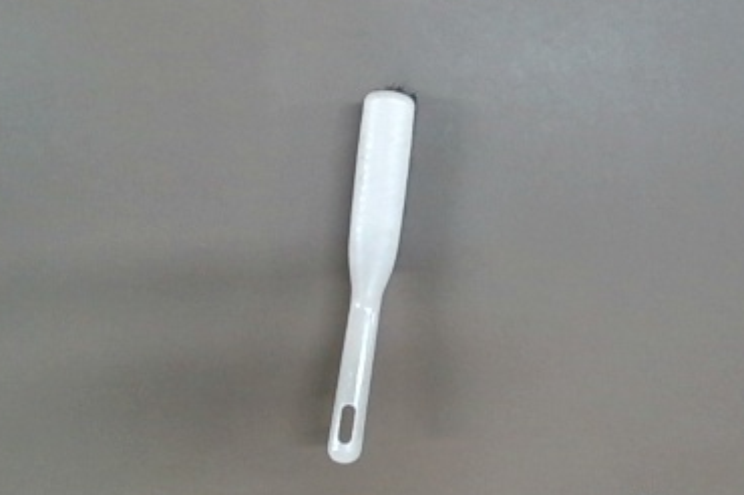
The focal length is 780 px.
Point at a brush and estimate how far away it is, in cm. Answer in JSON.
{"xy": [366, 268], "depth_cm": 59.2}
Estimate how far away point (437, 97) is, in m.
0.621
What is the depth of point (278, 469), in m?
0.659
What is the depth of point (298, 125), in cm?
62.2
